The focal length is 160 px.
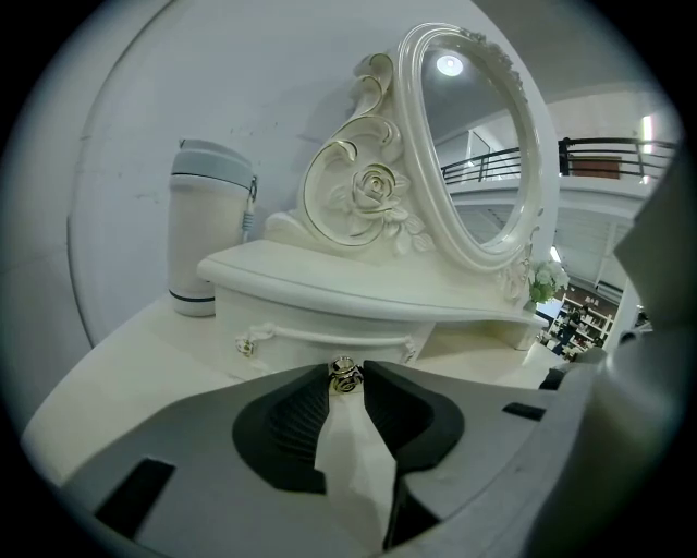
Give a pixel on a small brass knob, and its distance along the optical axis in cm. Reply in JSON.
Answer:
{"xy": [344, 374], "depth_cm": 10.1}

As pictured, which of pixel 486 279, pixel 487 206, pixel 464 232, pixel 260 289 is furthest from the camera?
pixel 487 206

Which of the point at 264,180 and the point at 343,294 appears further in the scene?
the point at 264,180

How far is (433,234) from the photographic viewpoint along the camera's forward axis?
0.24 meters

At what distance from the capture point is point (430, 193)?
0.21 m

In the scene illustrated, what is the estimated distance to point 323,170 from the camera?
0.582 feet

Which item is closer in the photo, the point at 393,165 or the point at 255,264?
the point at 255,264

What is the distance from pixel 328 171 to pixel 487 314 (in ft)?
0.85

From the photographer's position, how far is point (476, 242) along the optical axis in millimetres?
262

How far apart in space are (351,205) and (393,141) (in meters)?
0.11

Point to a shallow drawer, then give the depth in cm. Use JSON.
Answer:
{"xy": [295, 312], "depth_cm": 9.1}

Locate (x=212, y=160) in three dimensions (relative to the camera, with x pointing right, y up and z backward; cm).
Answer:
(-11.7, 10.2, -9.9)

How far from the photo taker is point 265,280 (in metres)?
0.08

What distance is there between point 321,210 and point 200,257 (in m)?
0.14

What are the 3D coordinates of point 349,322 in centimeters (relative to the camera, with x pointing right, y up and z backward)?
(0.1, -3.0, -10.9)

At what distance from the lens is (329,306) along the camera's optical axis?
3.38 inches

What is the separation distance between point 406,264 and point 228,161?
26.0cm

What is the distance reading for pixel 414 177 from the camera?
0.663 ft

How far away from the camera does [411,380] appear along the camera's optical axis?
0.228 feet
